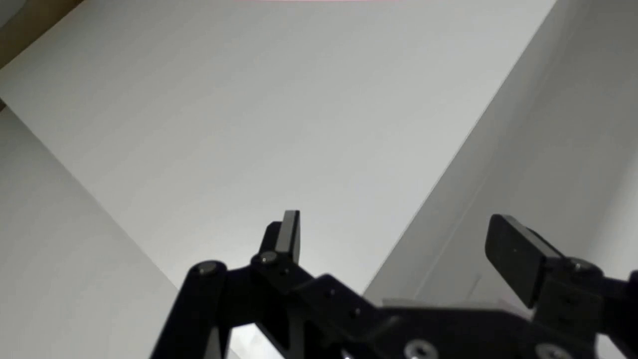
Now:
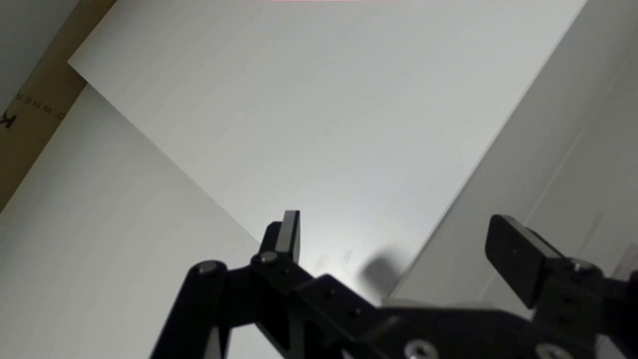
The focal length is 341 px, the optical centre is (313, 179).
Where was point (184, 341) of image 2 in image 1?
on the gripper
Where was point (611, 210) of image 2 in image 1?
[484, 268]
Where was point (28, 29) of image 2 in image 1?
out of view
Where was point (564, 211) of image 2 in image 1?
[452, 267]
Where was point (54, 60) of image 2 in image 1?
out of view
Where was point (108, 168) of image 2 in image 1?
[24, 203]
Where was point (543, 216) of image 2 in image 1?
[436, 270]
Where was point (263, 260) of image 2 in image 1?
on the gripper
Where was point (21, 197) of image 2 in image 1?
out of view
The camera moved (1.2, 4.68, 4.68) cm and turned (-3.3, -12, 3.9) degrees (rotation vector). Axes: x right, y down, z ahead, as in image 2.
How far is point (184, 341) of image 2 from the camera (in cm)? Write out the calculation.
In image 1: it moves with the camera, so can't triangulate
Estimated depth ~ 8.0 cm
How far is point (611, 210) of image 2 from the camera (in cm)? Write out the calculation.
In image 1: (484, 268)
Lens distortion: small
Corrected for the turn = (484, 268) rotated by (3.3, 12, -3.9) degrees = (588, 243)
Disparity in y = 243 - 210 = 33 px
Pixels from centre = 243 - 179 = 64 px
Depth = (focal length * move down - pixels from centre * move ahead) / disparity = (341 * 4.68 - 64 * 4.68) / 33 = (1595.88 - 299.52) / 33 = 1296.36 / 33 = 39.3 cm
